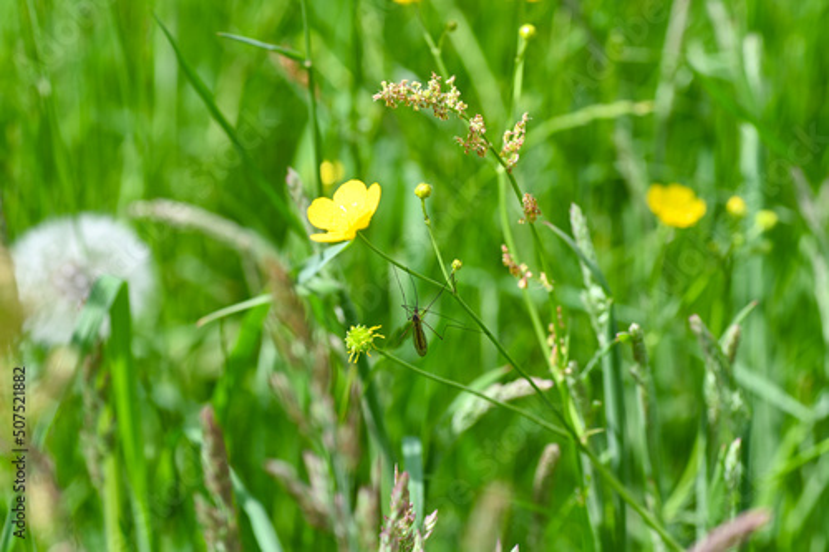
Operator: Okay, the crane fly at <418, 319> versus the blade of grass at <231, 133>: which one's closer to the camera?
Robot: the crane fly
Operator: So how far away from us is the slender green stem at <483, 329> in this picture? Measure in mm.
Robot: 313mm
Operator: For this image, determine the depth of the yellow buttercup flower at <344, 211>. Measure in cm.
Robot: 32.8cm
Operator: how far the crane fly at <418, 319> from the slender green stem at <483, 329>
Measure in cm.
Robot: 2.5cm
